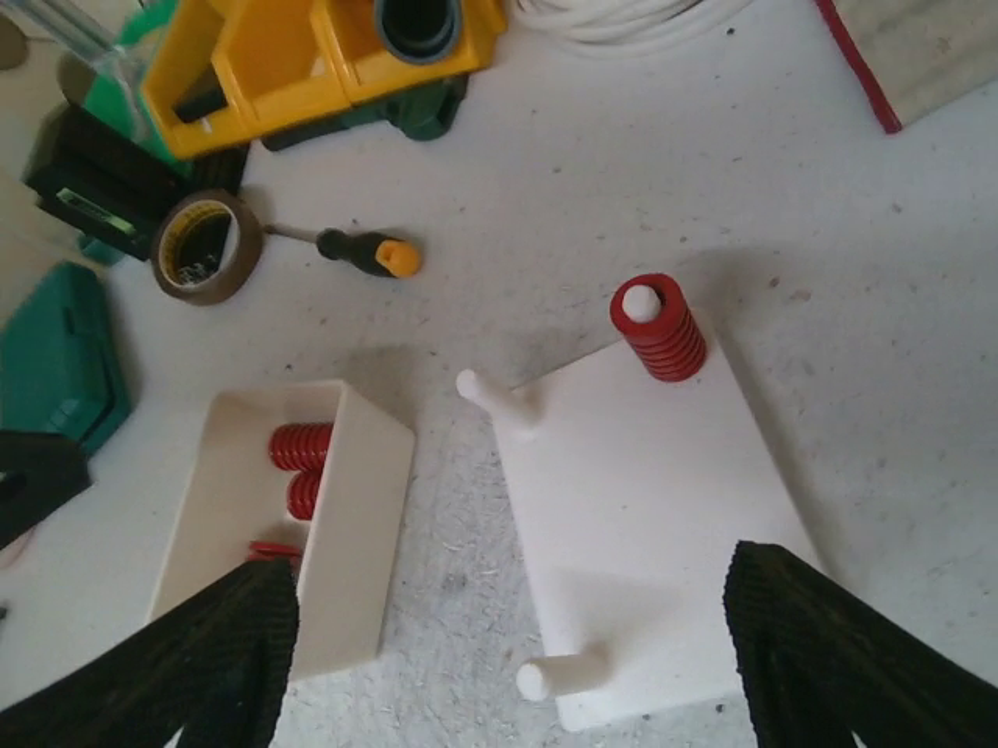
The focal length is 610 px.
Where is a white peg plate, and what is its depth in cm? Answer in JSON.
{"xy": [655, 499], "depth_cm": 26.8}
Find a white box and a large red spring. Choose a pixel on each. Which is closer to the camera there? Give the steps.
White box: pixel (351, 530), depth ≈ 30.3 cm
Large red spring: pixel (655, 329), depth ≈ 24.2 cm
Comparison: 24.2 < 30.3
Closer to the camera: large red spring
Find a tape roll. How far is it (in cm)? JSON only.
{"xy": [195, 246], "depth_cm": 53.6}
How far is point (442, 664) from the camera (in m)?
0.304
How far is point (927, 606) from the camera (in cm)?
21.9
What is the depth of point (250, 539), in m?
0.354
